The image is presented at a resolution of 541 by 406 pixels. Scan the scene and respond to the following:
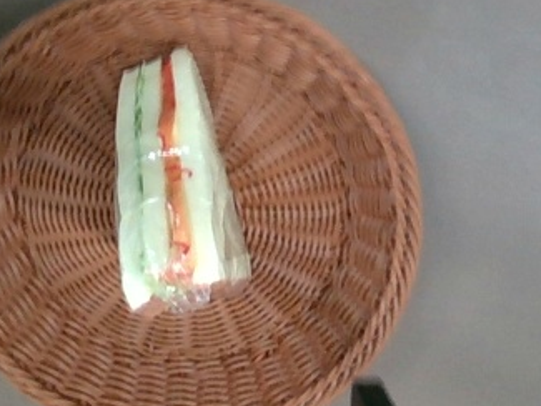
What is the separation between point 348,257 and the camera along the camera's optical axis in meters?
0.43

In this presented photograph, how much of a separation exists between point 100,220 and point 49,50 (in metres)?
0.12

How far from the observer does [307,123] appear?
1.330 feet

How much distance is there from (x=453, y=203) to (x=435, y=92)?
3.03 inches

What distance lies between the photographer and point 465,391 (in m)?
0.48

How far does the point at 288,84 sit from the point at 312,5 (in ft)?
0.17

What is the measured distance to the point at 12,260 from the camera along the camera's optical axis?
42.2 centimetres

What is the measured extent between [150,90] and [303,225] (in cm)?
13.3

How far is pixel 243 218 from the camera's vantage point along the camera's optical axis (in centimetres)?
41.7

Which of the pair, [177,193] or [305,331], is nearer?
[177,193]

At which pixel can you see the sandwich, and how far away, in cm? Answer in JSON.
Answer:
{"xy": [172, 183], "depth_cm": 32.6}

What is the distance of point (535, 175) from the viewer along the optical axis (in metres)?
0.43

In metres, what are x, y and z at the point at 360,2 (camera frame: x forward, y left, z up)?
(0.398, -0.057, 0.127)

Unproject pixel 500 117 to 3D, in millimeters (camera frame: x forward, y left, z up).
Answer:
(421, -150, 57)

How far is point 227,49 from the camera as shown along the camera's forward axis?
0.38 meters

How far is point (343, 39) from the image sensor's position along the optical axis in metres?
0.40

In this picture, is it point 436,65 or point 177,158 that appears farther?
point 436,65

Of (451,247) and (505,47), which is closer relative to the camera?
(505,47)
